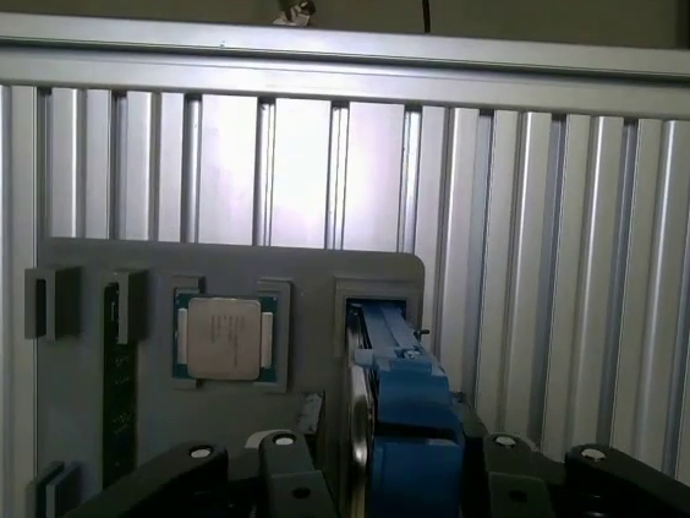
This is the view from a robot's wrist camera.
Query: depth of the green memory stick seen at [114, 383]
Result: 9.4 inches
Query: Please give distance of the point at [137, 341] from the green memory stick seen at [114, 383].
Result: 0.9 inches
Query: the depth at the point at [114, 91]?
Result: 10.0 inches
Query: distance from camera to the point at [345, 191]?
Result: 10.2 inches
Query: How far away does the point at [609, 114] sit from the point where this was shot?
Result: 10.3 inches
Query: I want to know how far the point at [422, 251] is from the camera.
Result: 10.3 inches
